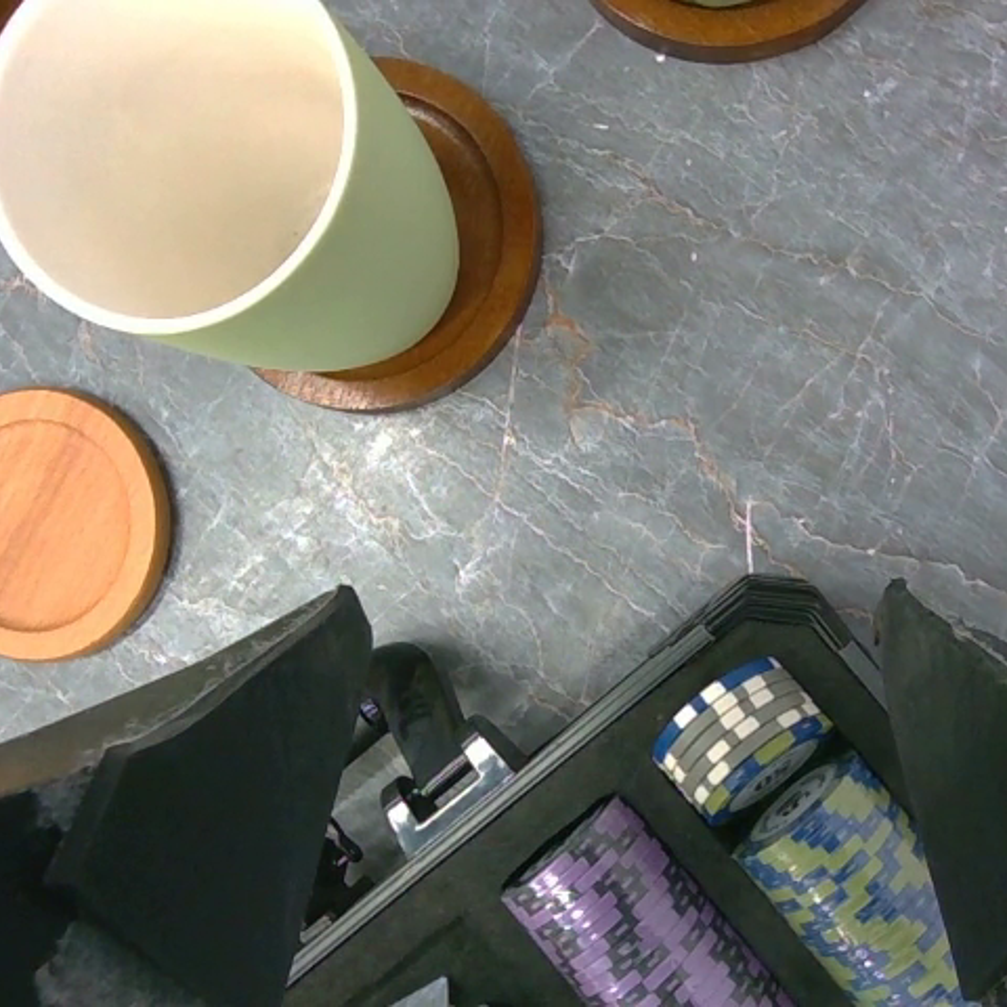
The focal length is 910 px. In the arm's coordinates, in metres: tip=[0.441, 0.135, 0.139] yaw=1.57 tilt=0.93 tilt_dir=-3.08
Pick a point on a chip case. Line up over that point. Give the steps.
Chip case: at (584, 766)
Going straight down, the gripper lands at: (660, 576)
Gap right in the picture ≈ -0.016 m
Gap up in the picture ≈ -0.046 m
Picture right, in the arm's axes = (cos(yaw), sin(yaw)) = (cos(1.57), sin(1.57)) = (0.001, 1.000)
Picture up, in the arm's axes = (-sin(yaw), cos(yaw)) = (-1.000, 0.001)
Move = gap right · picture right + gap up · picture up = -0.016 · (0.001, 1.000) + (-0.046) · (-1.000, 0.001) = (0.046, -0.016) m
Target = tip + move = (0.441, 0.135) + (0.046, -0.016) = (0.487, 0.119) m
Distance to move = √(0.046² + (-0.016)²) = 0.049 m
Lined up to begin with (within 0.02 m)? 0.049 ≥ 0.02, so no
